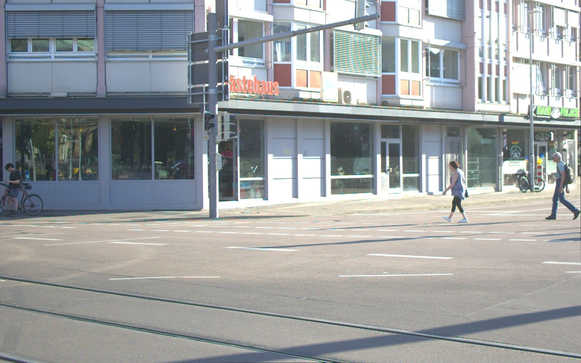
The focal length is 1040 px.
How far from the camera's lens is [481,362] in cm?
820

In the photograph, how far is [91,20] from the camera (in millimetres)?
34228

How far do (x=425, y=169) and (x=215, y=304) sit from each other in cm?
3450

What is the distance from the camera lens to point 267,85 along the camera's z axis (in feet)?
117

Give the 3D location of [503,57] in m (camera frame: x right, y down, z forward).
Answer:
(10.09, -5.63, 48.65)

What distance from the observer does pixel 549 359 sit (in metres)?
8.31

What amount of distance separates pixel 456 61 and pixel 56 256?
33715 mm

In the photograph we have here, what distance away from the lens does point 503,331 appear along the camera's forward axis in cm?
958

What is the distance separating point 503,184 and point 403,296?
39.8 metres

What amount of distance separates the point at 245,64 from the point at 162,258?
2018 centimetres

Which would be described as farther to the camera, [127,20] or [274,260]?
[127,20]

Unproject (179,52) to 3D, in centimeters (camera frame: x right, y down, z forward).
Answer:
(-364, -414, 3453)

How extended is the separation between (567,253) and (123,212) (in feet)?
65.7

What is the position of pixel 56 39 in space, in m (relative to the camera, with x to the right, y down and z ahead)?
(-7.66, -4.54, 34.20)

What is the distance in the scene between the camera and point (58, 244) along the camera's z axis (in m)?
20.2

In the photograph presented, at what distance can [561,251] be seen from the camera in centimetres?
1712

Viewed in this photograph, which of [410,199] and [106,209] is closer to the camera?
[106,209]

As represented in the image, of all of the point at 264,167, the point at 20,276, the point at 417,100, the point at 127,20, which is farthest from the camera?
the point at 417,100

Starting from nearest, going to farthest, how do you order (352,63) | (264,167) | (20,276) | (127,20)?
(20,276)
(127,20)
(264,167)
(352,63)

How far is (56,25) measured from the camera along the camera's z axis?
34240 millimetres

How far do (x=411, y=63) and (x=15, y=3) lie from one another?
1678cm

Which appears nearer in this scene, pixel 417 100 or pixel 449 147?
pixel 417 100

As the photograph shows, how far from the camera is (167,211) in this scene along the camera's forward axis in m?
34.1
